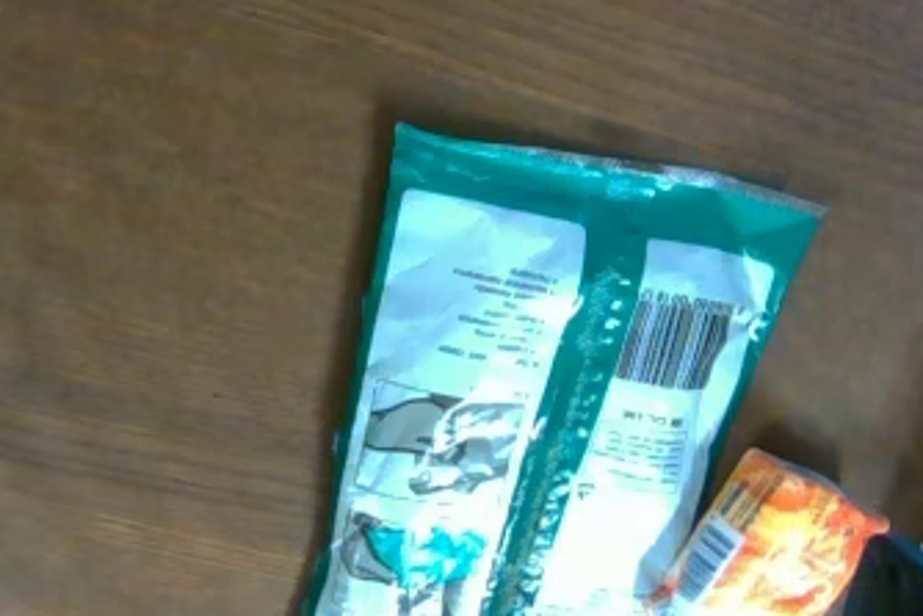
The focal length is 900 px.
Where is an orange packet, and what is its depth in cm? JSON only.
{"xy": [761, 575], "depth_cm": 29.8}
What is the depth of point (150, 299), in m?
0.296
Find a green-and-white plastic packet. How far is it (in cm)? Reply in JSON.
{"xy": [581, 274], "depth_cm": 28.1}
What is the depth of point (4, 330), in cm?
29.7
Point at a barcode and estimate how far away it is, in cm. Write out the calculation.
Pixel: (681, 330)
Opposite edges: (666, 385), (686, 296)
Span in pixels = √((686 - 666)² + (385 - 296)²) = 91 px
Real span ≈ 3.0 cm
Depth = focal length × real span / span in pixels = 900 × 3.0 / 91 = 29.7 cm
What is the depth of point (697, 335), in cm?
29.1
